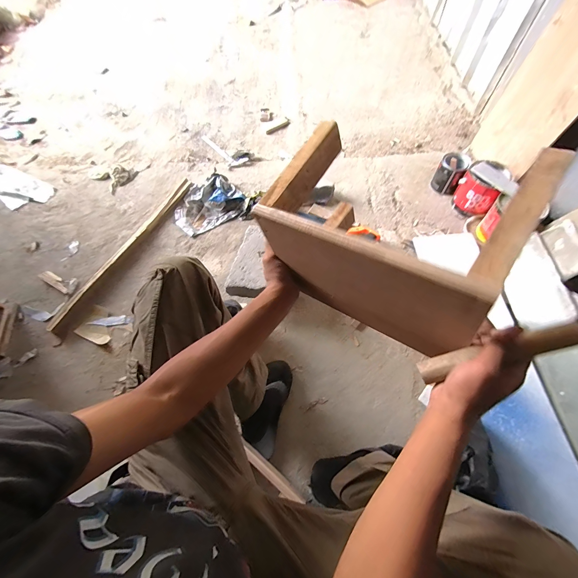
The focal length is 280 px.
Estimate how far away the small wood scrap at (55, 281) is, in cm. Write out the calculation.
Endpoints: (39, 274), (69, 292)
Actual span: about 13.3 cm
Span in pixels = sqrt((69 - 39)^2 + (292 - 274)^2) = 35 px
Distance = focal length * actual span / span in pixels = 280 * 13.3 / 35 = 106.4 cm
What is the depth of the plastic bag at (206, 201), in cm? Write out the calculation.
Endpoints: (175, 224), (237, 188)
Actual span: about 31.3 cm
Span in pixels = sqrt((237 - 175)^2 + (224 - 188)^2) = 72 px
Distance = focal length * actual span / span in pixels = 280 * 31.3 / 72 = 121.7 cm
